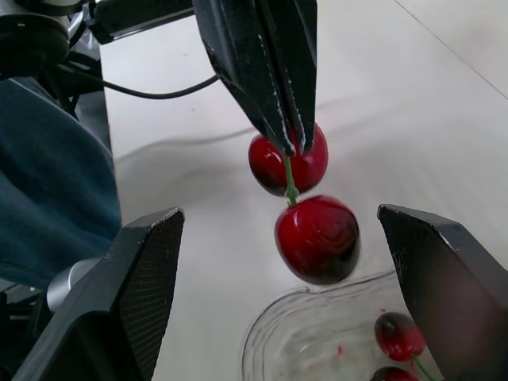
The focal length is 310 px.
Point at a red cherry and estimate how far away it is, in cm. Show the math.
Position in the image: (316, 230)
Endpoints: (301, 202), (339, 281)
Size in the image = sqrt((339 - 301)^2 + (281 - 202)^2) = 88 px
Actual size ≈ 2.5 cm
Distance = focal length * actual size / size in the image = 310 * 2.5 / 88 = 8.8 cm
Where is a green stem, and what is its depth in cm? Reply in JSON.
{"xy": [291, 192], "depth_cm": 10.6}
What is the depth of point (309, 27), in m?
0.076
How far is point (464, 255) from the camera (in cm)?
6.4
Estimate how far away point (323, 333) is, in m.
0.225
